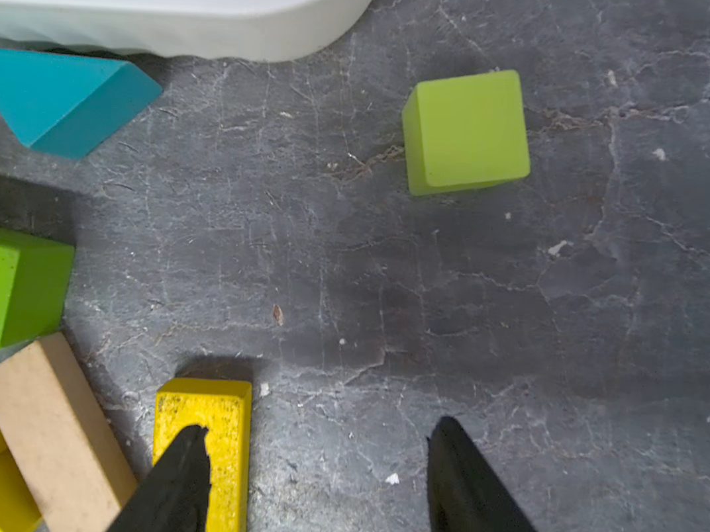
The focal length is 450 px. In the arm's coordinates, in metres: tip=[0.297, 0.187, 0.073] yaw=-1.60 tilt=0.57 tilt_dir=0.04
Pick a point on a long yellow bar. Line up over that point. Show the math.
Long yellow bar: at (231, 414)
Spot straight below the gripper: (323, 378)
Error right in the image ~ -0.029 m
Error up in the image ~ -0.007 m
Image right, in the arm's axes = (cos(yaw), sin(yaw)) = (cos(-1.60), sin(-1.60)) = (-0.029, -1.000)
Image up, in the arm's axes = (-sin(yaw), cos(yaw)) = (1.000, -0.029)
Move = error right * image right + error up * image up = -0.029 * (-0.029, -1.000) + (-0.007) * (1.000, -0.029) = (-0.006, 0.029) m
New position = tip + move = (0.297, 0.187) + (-0.006, 0.029) = (0.291, 0.216) m
Distance to move = sqrt((-0.006)**2 + 0.029**2) = 0.030 m
Lined up to begin with (within 0.02 m)? 0.030 >= 0.02, so no
